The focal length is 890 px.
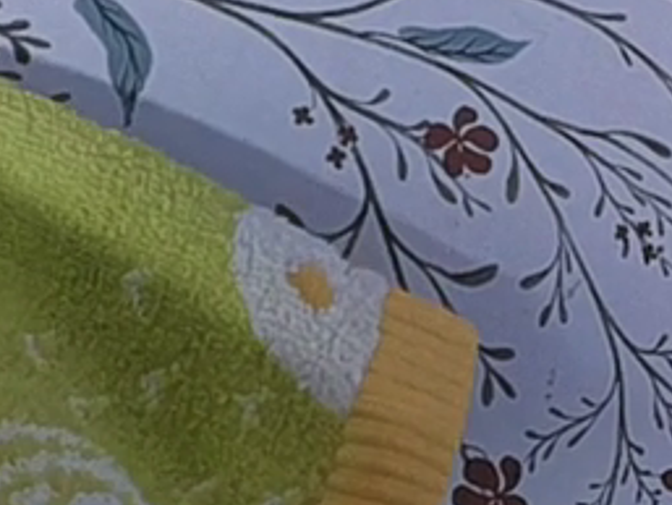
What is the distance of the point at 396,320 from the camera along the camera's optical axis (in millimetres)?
156

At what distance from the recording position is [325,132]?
180 millimetres

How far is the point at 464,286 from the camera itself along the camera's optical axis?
0.608 feet

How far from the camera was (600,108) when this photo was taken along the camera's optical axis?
198mm

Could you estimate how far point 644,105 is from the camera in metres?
0.201

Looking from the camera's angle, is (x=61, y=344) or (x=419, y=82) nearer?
(x=61, y=344)

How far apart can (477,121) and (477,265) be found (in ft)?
0.102

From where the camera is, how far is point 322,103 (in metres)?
0.180

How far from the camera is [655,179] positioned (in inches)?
7.90

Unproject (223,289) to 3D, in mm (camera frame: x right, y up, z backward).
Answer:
(-19, -6, -150)

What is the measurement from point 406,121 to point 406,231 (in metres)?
0.023

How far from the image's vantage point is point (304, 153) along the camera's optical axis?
178mm

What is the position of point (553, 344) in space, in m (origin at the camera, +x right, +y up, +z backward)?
(0.047, -0.020, -0.190)

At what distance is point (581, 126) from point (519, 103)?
16 mm

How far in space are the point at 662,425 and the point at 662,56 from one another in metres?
0.089

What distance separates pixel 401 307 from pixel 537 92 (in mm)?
66

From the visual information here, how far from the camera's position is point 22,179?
148mm

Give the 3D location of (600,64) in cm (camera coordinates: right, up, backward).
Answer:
(6.0, 4.5, -19.8)

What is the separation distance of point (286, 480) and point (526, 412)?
0.066m

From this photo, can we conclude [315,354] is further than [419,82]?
No

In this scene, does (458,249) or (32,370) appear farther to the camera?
(458,249)
